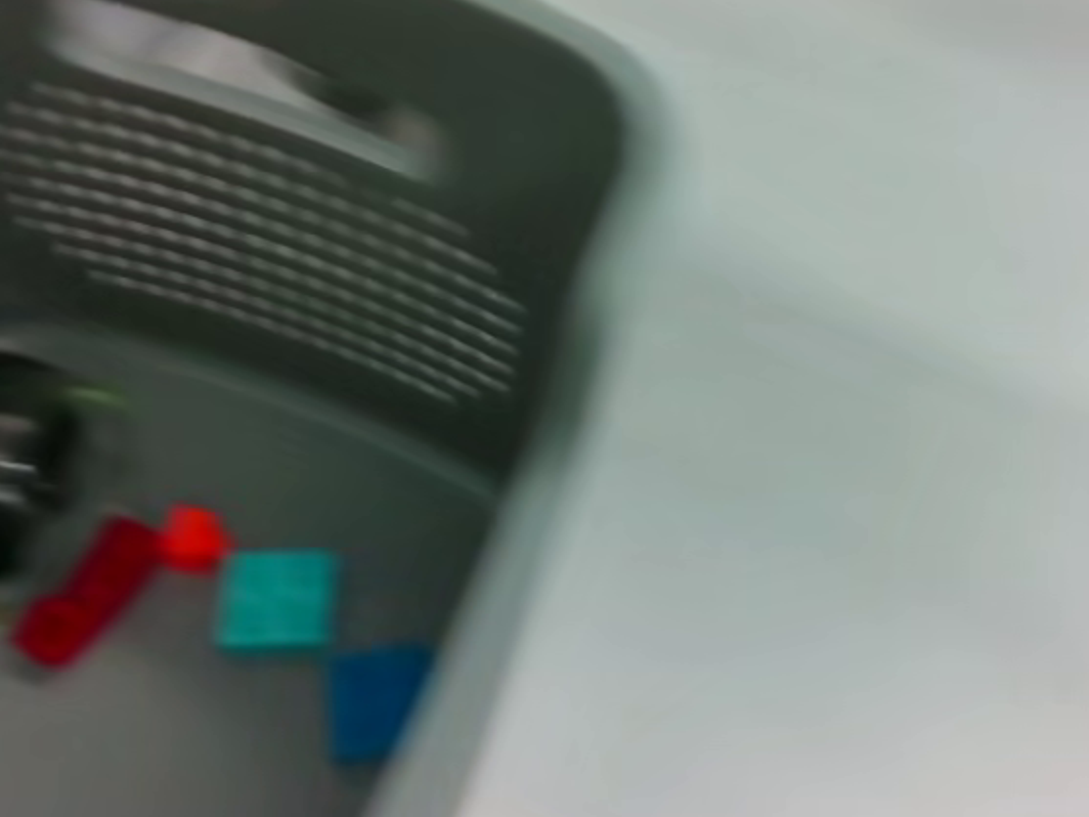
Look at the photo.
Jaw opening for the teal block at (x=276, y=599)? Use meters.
0.035 m
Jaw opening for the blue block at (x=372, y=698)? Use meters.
0.025 m
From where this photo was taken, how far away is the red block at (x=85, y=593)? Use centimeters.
36.6 cm
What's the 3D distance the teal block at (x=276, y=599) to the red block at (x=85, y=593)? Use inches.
2.2 in
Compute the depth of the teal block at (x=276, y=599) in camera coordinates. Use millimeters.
371 mm
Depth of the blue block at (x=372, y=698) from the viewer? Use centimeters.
36.0 cm
